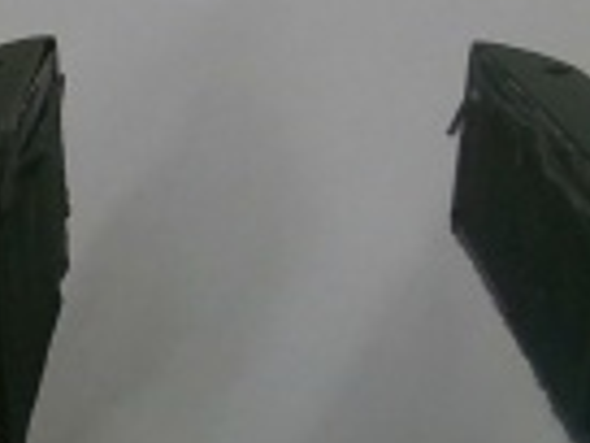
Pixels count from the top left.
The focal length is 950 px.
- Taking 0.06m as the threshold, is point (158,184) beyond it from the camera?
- Yes
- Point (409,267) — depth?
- Approximately 0.151m
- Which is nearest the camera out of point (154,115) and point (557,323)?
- Point (557,323)
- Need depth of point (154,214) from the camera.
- Approximately 0.145m
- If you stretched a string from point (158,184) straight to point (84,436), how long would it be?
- Approximately 0.039m
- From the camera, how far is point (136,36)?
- Approximately 0.150m
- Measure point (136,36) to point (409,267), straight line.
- Approximately 0.057m
